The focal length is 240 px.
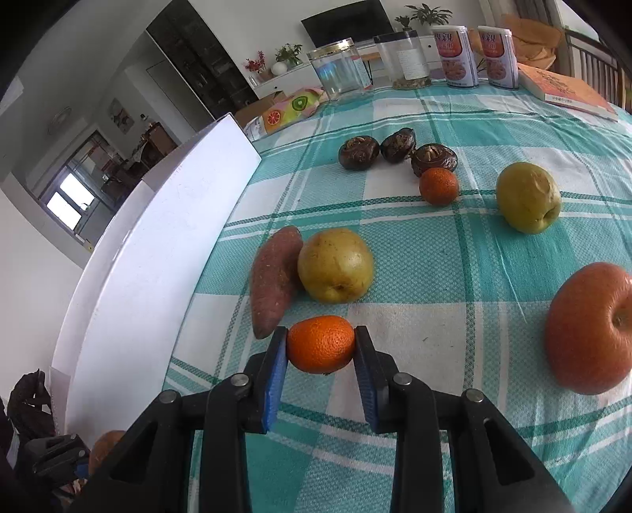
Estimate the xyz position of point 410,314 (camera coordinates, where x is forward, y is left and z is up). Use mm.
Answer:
(141, -56, -26)

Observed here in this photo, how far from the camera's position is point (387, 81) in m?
0.356

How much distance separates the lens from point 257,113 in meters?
2.283

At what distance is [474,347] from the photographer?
112mm

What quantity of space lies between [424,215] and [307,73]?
2.811m

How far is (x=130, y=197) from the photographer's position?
0.383m

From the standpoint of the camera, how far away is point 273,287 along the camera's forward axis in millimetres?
159

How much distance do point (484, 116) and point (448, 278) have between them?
25.2 cm

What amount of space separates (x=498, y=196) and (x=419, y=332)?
11.1 cm

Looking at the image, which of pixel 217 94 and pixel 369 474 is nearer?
pixel 369 474

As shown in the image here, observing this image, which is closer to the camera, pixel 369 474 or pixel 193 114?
pixel 369 474

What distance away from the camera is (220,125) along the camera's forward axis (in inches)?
10.66

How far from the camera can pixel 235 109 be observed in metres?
2.563

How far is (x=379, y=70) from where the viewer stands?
33.7 centimetres

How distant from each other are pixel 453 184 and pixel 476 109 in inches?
8.12

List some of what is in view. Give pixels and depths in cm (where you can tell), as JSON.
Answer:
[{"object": "red apple", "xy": [589, 330]}, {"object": "book", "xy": [569, 93]}, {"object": "yellow pear", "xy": [336, 265], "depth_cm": 13.7}, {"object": "fruit-print pouch", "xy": [292, 107], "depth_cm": 38.5}, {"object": "small orange", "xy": [321, 344], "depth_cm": 10.5}, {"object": "small tangerine", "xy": [439, 186], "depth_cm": 15.8}]

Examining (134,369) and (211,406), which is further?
(134,369)

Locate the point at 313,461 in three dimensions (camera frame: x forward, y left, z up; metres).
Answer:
(0.113, 0.003, -0.113)
